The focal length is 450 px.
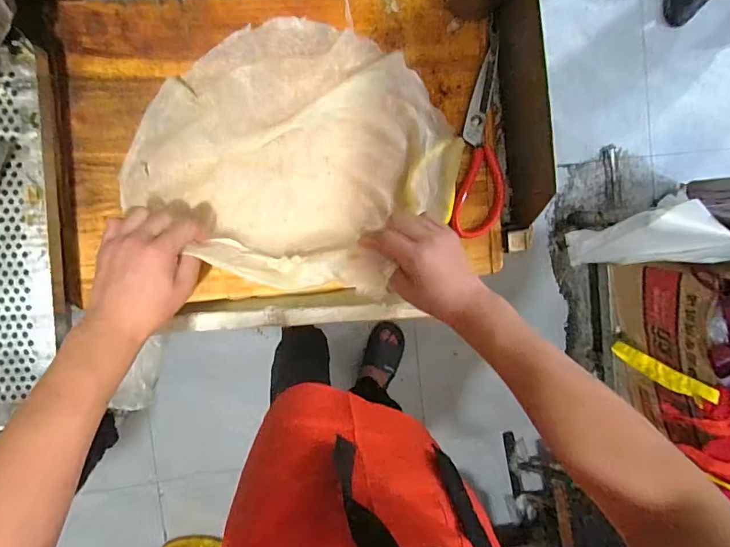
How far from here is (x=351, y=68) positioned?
0.48m

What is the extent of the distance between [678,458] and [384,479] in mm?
335

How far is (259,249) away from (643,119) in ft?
4.34

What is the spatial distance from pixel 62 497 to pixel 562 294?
1350mm

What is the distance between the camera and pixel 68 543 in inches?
47.51

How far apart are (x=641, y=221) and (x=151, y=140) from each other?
927mm

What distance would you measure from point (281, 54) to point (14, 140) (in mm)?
283

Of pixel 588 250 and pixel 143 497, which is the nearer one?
pixel 588 250

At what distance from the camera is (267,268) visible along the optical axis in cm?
46.9

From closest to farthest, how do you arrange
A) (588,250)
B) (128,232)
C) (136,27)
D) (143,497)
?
(128,232), (136,27), (588,250), (143,497)

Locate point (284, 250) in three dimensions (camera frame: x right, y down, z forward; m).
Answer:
(-0.091, -0.027, 0.497)

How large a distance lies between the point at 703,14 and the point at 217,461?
1918 mm

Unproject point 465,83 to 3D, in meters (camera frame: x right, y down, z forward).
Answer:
(0.115, -0.220, 0.501)

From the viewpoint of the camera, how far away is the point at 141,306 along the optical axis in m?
0.39

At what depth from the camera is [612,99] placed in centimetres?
130.3

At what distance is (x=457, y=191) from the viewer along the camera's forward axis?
20.18 inches

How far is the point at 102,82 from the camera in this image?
1.504ft

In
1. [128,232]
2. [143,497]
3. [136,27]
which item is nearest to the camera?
[128,232]

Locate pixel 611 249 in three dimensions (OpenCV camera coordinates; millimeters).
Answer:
(567, -59, 1046)

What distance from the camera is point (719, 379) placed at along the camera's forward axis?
960 millimetres

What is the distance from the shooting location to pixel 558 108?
129.4 centimetres

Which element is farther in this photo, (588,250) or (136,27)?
(588,250)

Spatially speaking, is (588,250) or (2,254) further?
(588,250)
